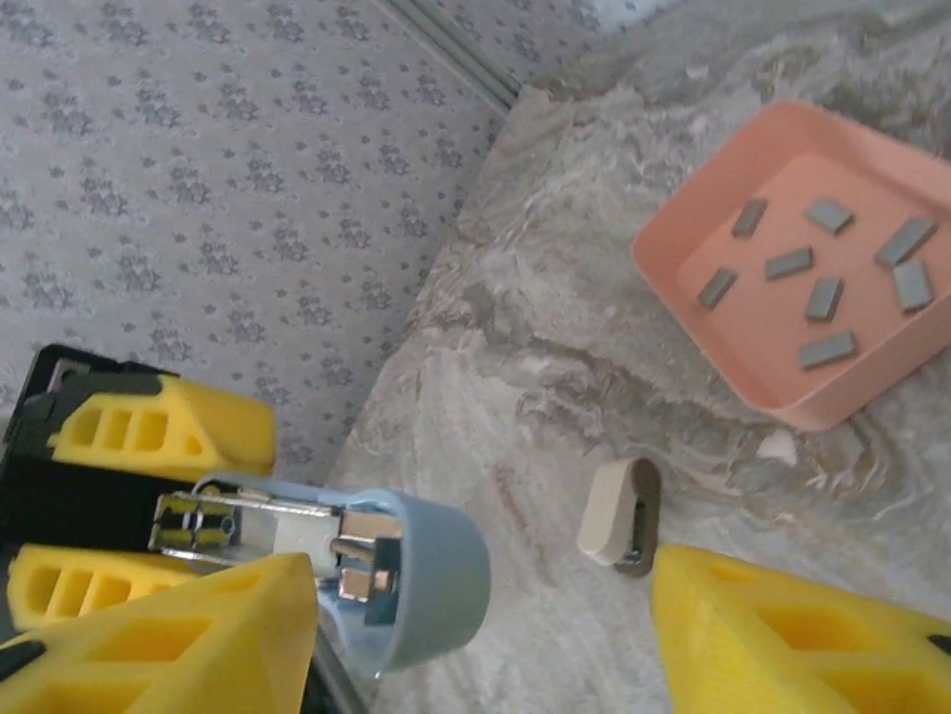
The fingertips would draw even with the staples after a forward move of 26cm.
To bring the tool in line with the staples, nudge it right.
